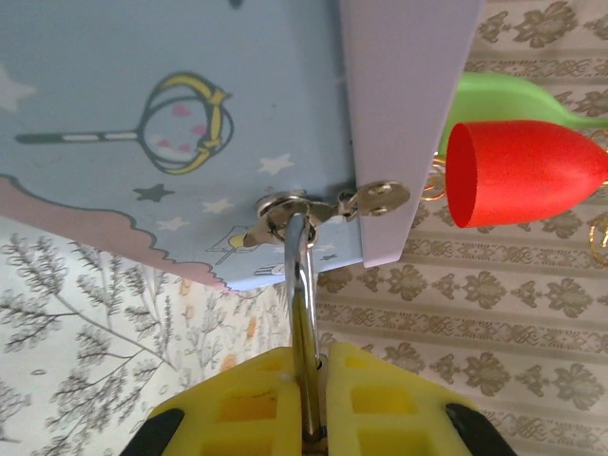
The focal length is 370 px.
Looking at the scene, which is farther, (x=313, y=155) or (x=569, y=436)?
(x=569, y=436)

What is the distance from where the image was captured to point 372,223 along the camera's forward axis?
0.100 m

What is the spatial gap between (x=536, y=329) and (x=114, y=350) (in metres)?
0.671

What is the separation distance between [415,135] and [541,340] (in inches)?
27.36

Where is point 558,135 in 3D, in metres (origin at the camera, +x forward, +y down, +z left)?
(0.257, -0.065, -0.176)

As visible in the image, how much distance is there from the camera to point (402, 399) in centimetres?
7.0

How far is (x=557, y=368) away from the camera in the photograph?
593 millimetres

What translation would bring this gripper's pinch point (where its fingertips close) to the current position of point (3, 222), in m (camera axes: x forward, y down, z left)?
(0.009, -0.036, 0.087)

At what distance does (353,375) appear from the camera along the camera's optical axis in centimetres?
7.4

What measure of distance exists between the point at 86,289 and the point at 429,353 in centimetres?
60.5

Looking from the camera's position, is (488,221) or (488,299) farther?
(488,299)

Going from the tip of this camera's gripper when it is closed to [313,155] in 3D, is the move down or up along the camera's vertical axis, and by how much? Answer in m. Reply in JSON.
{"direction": "up", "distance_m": 0.046}

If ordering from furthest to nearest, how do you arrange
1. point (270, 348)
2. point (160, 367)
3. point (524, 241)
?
point (524, 241)
point (270, 348)
point (160, 367)

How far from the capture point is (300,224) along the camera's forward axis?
0.234 feet

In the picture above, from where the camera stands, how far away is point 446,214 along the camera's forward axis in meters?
0.717

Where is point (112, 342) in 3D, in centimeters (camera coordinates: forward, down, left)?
(14.9, 4.6, 7.9)

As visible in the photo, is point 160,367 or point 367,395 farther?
point 160,367

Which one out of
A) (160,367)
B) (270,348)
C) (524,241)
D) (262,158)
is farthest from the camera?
(524,241)

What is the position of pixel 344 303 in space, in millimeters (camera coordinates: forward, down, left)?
(683, 138, -68)

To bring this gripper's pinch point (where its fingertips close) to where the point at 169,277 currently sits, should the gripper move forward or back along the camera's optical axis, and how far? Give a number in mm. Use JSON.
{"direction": "forward", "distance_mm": 94}

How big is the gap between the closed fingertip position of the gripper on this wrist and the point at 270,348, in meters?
0.306

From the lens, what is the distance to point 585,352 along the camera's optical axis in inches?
23.41

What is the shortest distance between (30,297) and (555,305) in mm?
732

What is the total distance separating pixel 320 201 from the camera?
0.257 ft

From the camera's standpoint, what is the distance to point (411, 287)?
2.215ft

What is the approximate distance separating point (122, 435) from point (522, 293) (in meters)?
0.665

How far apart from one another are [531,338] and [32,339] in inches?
27.42
